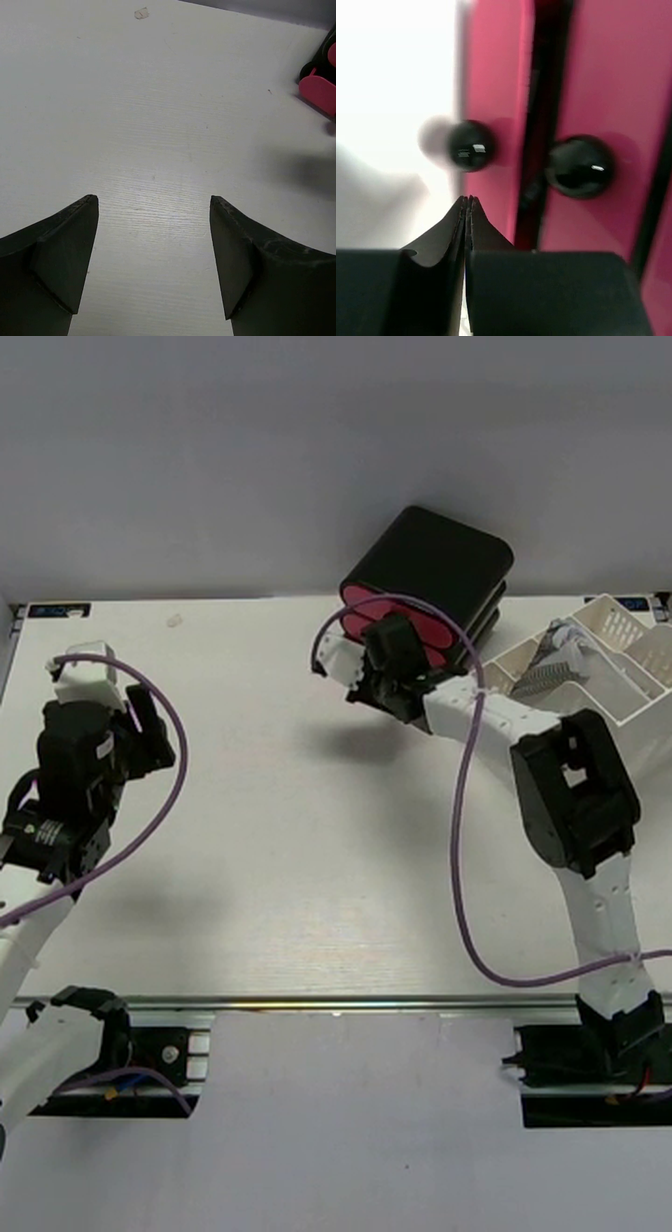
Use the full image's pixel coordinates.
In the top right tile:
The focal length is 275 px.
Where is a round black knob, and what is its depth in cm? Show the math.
Pixel: (469, 145)
Opposite edges: (469, 172), (474, 120)
Size in the image = sqrt((474 - 469)^2 + (172 - 120)^2) = 52 px
True size: about 2.9 cm
Distance from the camera = focal length * true size / size in the image = 275 * 2.9 / 52 = 15.3 cm
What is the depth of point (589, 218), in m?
0.141
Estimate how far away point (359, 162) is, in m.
0.159
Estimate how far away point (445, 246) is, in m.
0.083
